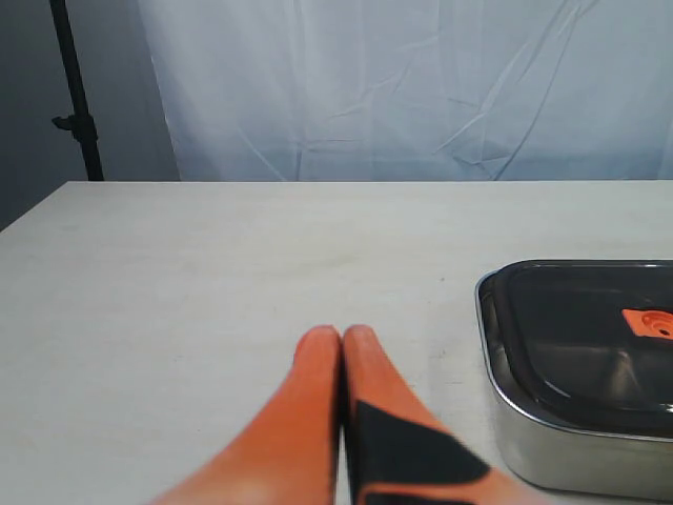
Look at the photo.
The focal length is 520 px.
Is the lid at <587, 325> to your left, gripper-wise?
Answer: No
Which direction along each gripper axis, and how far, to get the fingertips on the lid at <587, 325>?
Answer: Right by 0.151 m, down by 0.094 m and forward by 0.175 m
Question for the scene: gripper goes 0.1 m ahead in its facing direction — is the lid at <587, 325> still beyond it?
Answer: Yes
